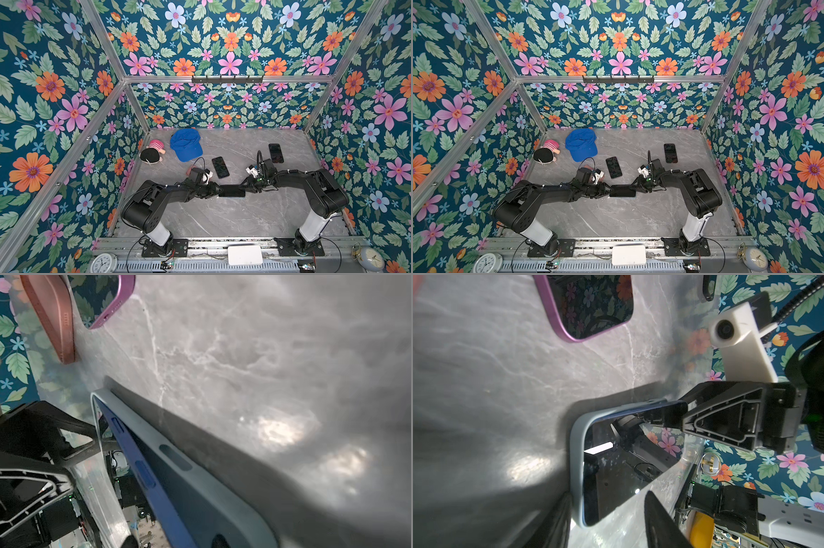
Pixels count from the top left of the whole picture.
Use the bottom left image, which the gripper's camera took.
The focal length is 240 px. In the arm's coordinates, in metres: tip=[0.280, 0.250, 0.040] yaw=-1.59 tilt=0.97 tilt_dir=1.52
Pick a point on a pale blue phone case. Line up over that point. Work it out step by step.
Pale blue phone case: pixel (250, 521)
Spot straight below the gripper: (215, 515)
Offset right in the picture ~ 0.020 m
Offset up in the picture ~ 0.018 m (as if seen from straight overhead; perspective puts the point's pixel below the landing spot)
Picture right, in the arm's axes = (cos(yaw), sin(yaw)) = (cos(-1.59), sin(-1.59)) = (-0.019, -1.000)
Picture up, in the arm's axes = (-sin(yaw), cos(yaw)) = (1.000, -0.019)
Move = offset right * picture right + offset up * picture up = 0.020 * (-0.019, -1.000) + 0.018 * (1.000, -0.019) = (0.018, -0.020) m
Goal = tip + move = (0.280, 0.250) + (0.018, -0.020) = (0.298, 0.230) m
Distance to move = sqrt(0.018**2 + (-0.020)**2) = 0.027 m
Lined up before the move (within 0.02 m)? 0.027 >= 0.02, so no
